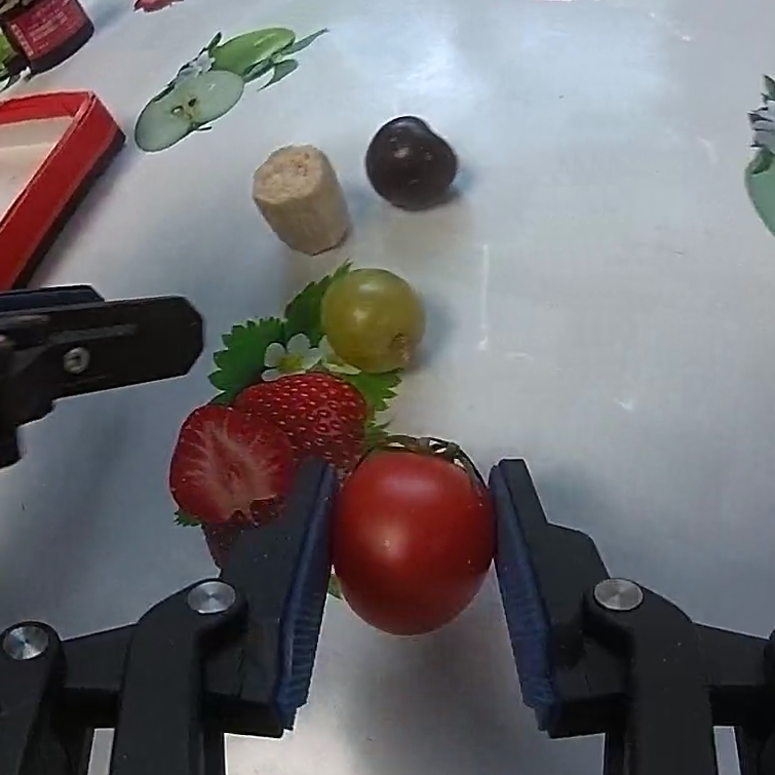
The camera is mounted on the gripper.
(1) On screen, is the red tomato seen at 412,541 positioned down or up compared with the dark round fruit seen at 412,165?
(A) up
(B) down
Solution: B
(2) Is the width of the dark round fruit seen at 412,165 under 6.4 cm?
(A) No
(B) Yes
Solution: B
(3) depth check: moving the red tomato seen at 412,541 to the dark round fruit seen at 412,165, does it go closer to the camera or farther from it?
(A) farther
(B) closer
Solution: A
